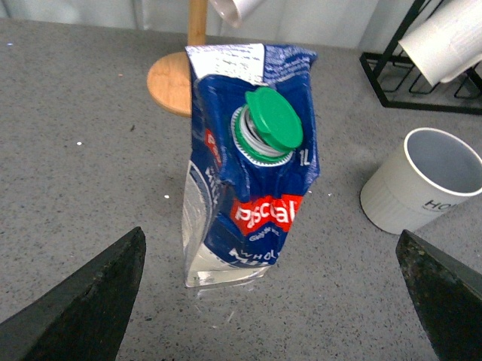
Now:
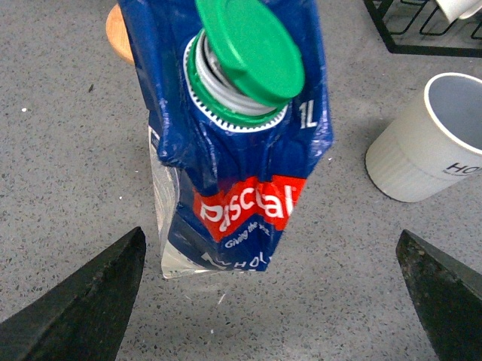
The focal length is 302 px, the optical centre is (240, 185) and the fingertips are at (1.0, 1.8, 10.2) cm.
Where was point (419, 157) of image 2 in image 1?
[402, 194]
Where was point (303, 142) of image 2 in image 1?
[301, 174]
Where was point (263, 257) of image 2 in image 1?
[274, 253]
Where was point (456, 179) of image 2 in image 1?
[434, 214]
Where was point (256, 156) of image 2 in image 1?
[272, 182]
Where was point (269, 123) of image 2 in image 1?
[281, 161]
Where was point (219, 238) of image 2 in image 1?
[246, 233]
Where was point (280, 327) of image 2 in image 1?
[283, 335]
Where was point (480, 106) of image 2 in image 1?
[452, 155]
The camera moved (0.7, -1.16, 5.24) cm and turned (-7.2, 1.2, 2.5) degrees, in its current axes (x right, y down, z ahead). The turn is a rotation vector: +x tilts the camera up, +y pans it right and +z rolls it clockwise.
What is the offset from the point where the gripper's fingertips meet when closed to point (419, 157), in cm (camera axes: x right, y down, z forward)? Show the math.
Same point in image 1: (402, 194)
Lens distortion: small
Corrected for the turn = (402, 194) rotated by (7.2, -1.2, -2.5) degrees = (394, 149)
Disparity in x = 394 - 419 = -25 px
Pixels from centre = 394 - 240 = 154 px
Depth = (focal length * move right - pixels from centre * move ahead) / disparity = (302 * 0.7 - 154 * 5.24) / (-25) = (211.4 - 806.96) / (-25) = -595.56 / (-25) = 23.8 cm
Right of the camera ≈ 14.3 cm
Down from the camera ≈ -2.2 cm
Offset = (right, down, depth) - fingertips = (14.3, -2.2, 23.8) - (1.0, 1.8, 10.2) = (13.3, -4.0, 13.6) cm
Between the fingers? no
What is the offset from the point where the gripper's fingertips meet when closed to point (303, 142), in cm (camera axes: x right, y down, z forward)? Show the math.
Same point in image 1: (301, 174)
Lens distortion: small
Corrected for the turn = (301, 174) rotated by (7.2, -1.2, -2.5) degrees = (294, 133)
Disparity in x = 294 - 303 = -9 px, too small to triangulate
Depth ≈ 8.3 cm
Right of the camera = (x - centre x) * depth / focal length = (303 - 240) * 8.3 / 302 = 1.7 cm
Down from the camera = (y - centre y) * depth / focal length = (142 - 185) * 8.3 / 302 = -1.2 cm
Offset = (right, down, depth) - fingertips = (1.7, -1.2, 8.3) - (1.0, 1.8, 10.2) = (0.7, -3.0, -1.9) cm
Between the fingers? no
